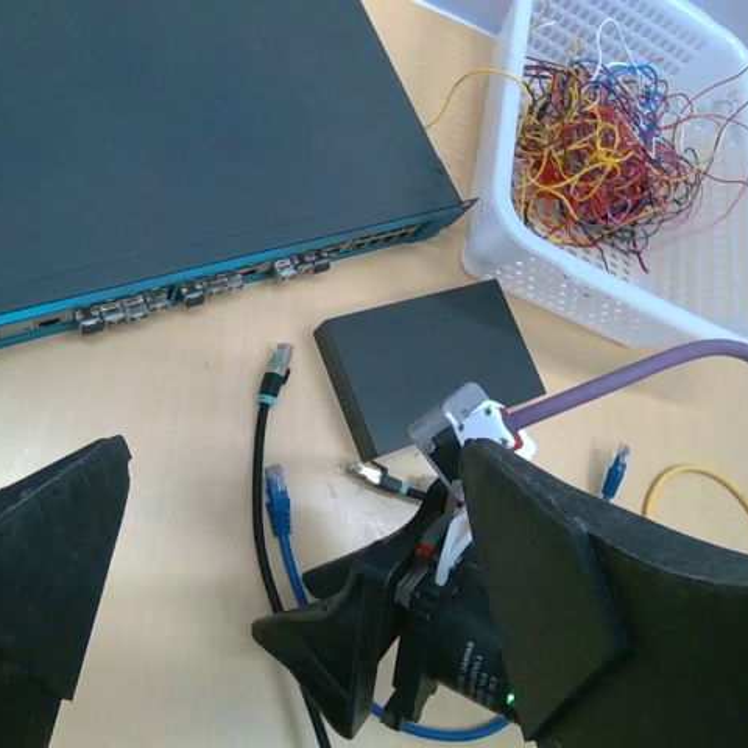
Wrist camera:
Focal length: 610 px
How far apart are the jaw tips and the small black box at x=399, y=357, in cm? approx. 28.3 cm
